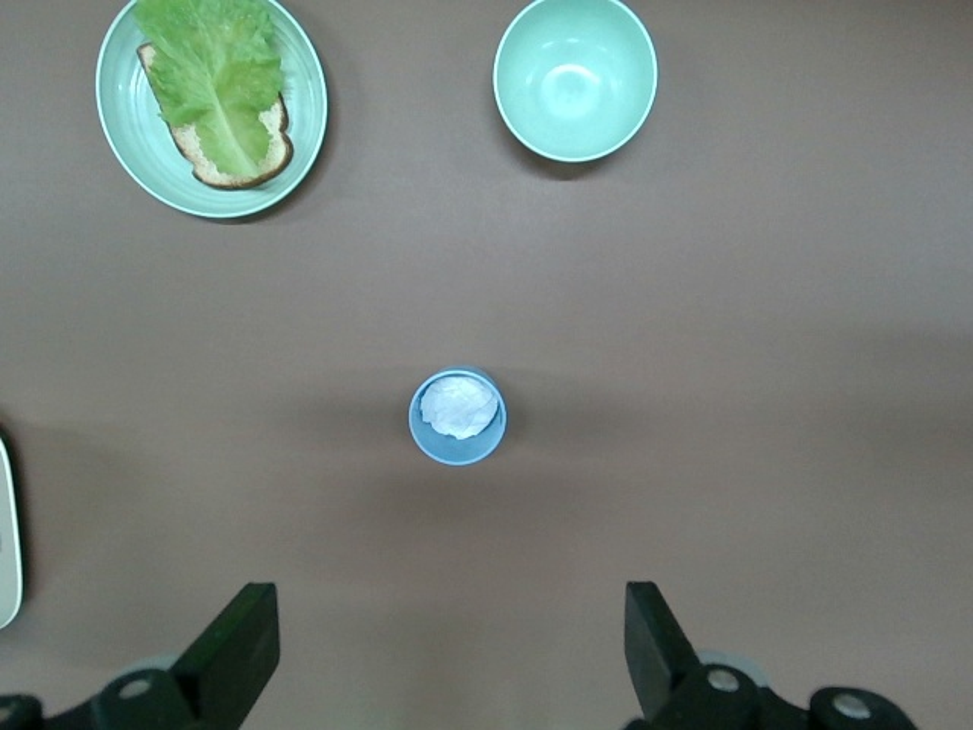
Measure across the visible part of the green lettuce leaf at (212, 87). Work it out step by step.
True size ≈ 10.9 cm
Opposite edges: (152, 87), (282, 87)
Apparent size = 282 - 152 = 130 px
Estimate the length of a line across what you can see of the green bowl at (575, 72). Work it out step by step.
True size ≈ 13.5 cm
Opposite edges: (493, 81), (656, 81)
Apparent size = 656 - 493 = 163 px
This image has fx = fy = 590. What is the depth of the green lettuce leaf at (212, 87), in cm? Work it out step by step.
Depth = focal length · true size / apparent size = 590 · 10.9 / 130 = 49.5 cm
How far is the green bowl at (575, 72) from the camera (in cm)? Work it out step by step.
Depth = focal length · true size / apparent size = 590 · 13.5 / 163 = 48.9 cm
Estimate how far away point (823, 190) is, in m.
0.547
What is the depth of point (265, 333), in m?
0.565
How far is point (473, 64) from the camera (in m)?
0.525
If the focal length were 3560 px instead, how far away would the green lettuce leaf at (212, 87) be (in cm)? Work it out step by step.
Depth = focal length · true size / apparent size = 3560 · 10.9 / 130 = 298.5 cm
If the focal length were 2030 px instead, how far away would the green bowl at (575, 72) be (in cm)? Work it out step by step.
Depth = focal length · true size / apparent size = 2030 · 13.5 / 163 = 168.1 cm
